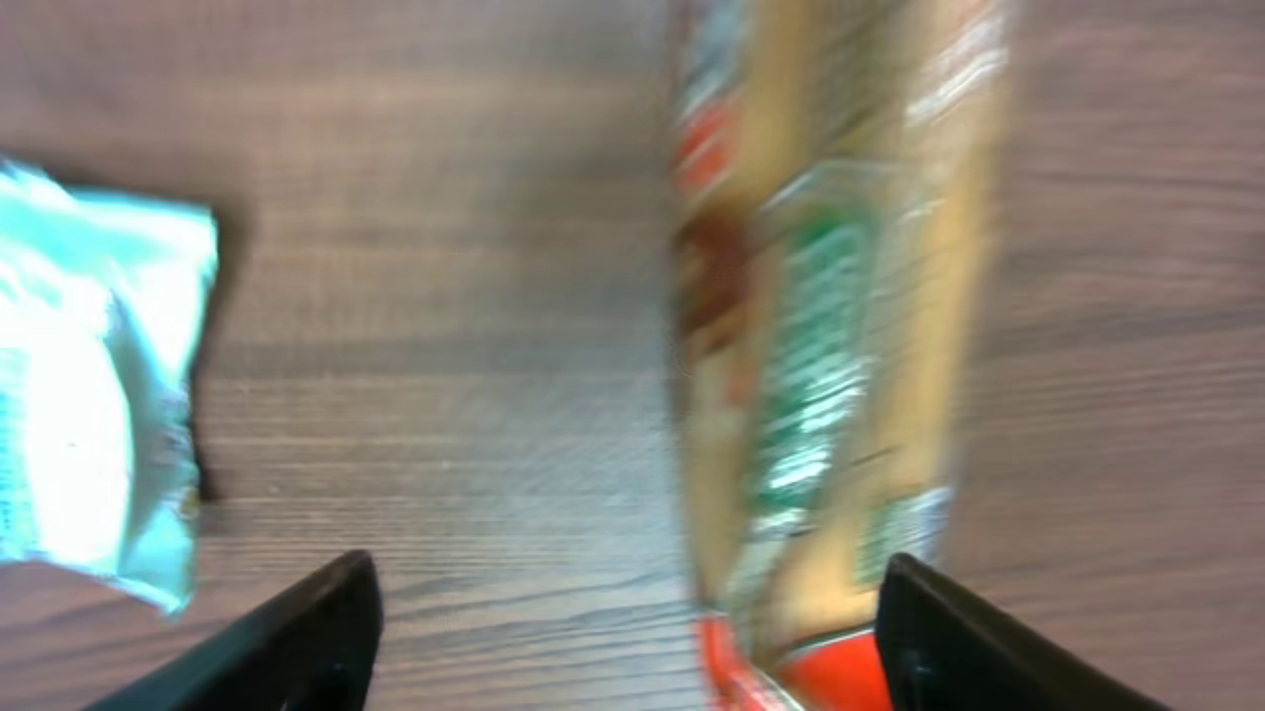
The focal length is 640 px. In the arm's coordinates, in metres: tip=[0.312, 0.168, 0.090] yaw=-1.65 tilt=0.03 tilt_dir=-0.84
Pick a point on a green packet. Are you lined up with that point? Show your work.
Green packet: pixel (107, 253)
Spot straight below the gripper: (620, 336)
Offset right in the image ≈ -0.123 m
Offset up in the image ≈ 0.031 m
Image right, in the arm's axes = (cos(yaw), sin(yaw)) = (cos(-1.65), sin(-1.65)) = (-0.079, -0.997)
Image up, in the arm's axes = (-sin(yaw), cos(yaw)) = (0.997, -0.079)
Move = offset right * image right + offset up * image up = -0.123 * (-0.079, -0.997) + 0.031 * (0.997, -0.079) = (0.041, 0.120) m
Target = tip + move = (0.312, 0.168) + (0.041, 0.120) = (0.353, 0.288) m
Length of the move = sqrt(0.041^2 + 0.120^2) = 0.127 m
Lined up (within 0.02 m)? 0.127 >= 0.02, so no
